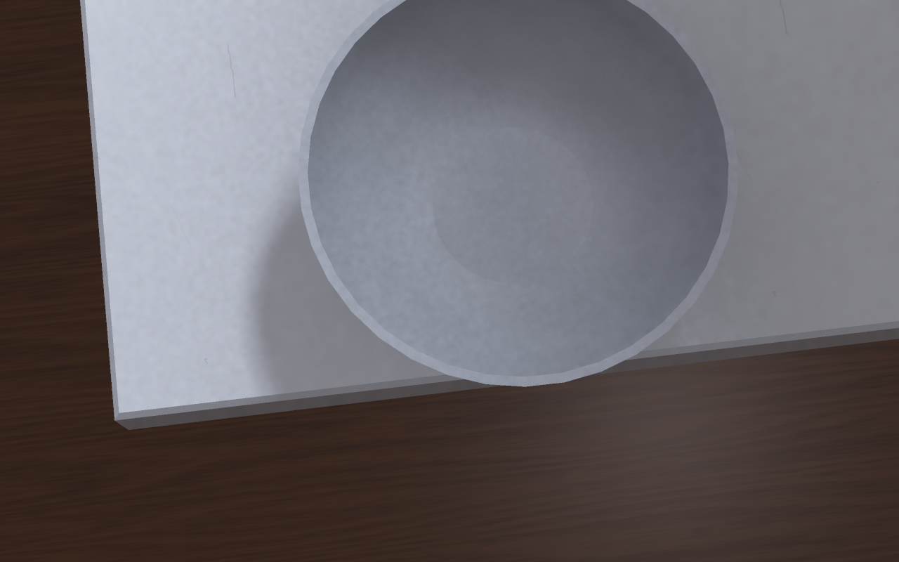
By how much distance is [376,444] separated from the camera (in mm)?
1215

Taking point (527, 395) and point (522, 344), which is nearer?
point (522, 344)

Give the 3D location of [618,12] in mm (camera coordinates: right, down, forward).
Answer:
(54, -85, 565)

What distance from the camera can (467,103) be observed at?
0.60m

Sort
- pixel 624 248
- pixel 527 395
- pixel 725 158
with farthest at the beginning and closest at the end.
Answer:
pixel 527 395, pixel 624 248, pixel 725 158

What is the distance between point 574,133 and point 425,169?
51mm

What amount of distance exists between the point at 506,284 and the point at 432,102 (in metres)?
0.07

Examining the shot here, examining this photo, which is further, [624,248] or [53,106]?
[53,106]

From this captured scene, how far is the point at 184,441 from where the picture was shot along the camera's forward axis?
47.85 inches

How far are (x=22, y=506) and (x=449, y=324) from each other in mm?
711

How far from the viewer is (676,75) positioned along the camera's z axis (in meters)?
0.56

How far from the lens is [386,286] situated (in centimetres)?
56.9

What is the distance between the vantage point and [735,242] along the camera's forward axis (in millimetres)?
593

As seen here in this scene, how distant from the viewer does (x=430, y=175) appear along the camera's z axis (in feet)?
1.95

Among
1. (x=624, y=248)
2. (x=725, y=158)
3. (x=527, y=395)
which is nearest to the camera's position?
(x=725, y=158)

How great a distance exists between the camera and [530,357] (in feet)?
1.84

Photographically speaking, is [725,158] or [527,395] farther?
[527,395]

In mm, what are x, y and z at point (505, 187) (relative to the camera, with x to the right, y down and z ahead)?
(19, -31, 592)

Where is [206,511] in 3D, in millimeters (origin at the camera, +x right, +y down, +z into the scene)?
(-165, 156, 1206)

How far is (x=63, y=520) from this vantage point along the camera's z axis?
3.952ft

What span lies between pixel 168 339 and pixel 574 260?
13.6 centimetres
